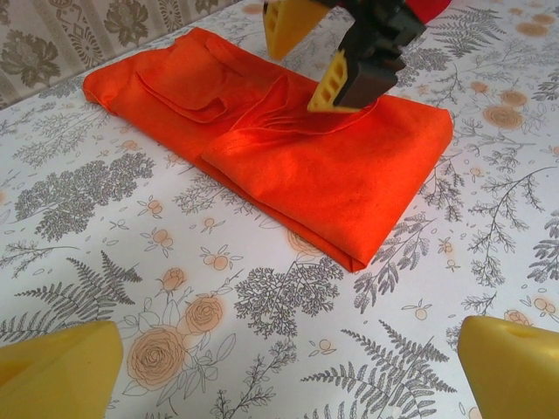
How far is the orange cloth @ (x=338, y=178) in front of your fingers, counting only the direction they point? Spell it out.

One hundred ninety-six millimetres.

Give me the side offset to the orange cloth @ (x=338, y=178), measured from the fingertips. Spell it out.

Forty-four millimetres right.

